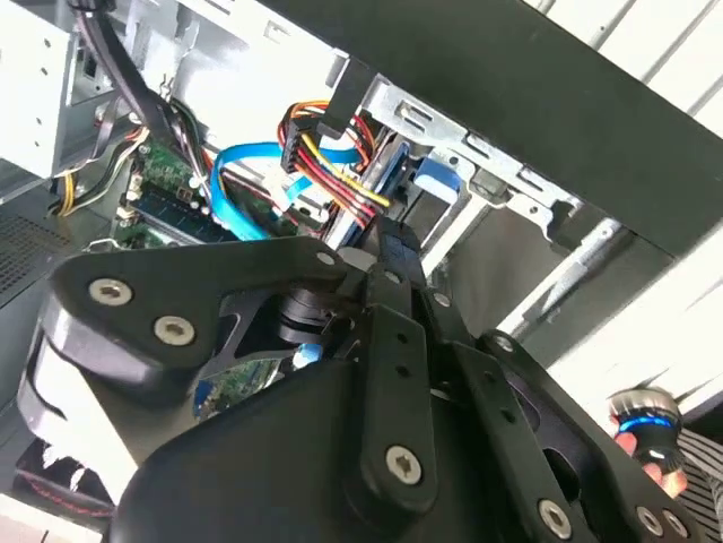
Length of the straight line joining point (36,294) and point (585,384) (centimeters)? Estimated: 46.5 centimeters.
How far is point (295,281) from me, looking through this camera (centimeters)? The depth is 10.4 centimeters.
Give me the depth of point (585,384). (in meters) The depth is 0.421 meters.
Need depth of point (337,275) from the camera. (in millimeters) 117 millimeters from the camera.
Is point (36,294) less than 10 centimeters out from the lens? No.
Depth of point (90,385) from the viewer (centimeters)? 6.8 centimeters from the camera.
